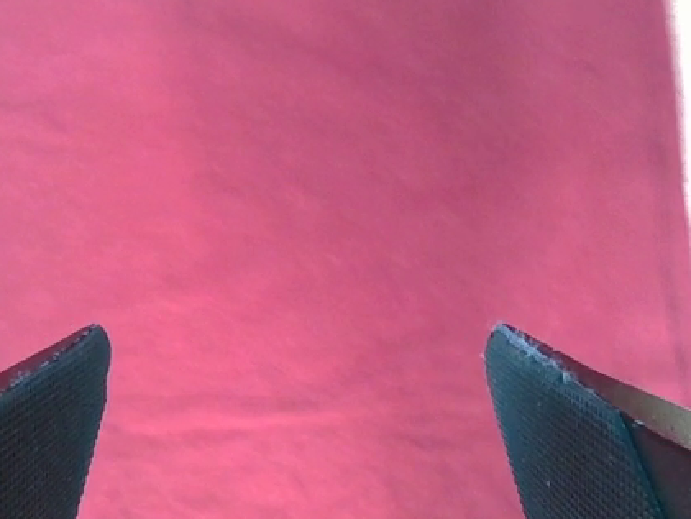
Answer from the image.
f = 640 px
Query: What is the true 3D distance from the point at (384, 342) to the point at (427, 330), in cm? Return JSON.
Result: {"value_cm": 2.1}
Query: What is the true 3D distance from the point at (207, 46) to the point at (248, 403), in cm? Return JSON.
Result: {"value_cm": 18.0}
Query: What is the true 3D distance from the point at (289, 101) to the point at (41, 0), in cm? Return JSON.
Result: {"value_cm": 13.7}
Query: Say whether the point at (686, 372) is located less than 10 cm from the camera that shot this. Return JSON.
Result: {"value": false}
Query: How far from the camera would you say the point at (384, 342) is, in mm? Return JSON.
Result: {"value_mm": 308}
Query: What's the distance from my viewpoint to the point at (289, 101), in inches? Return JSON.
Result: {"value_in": 11.4}
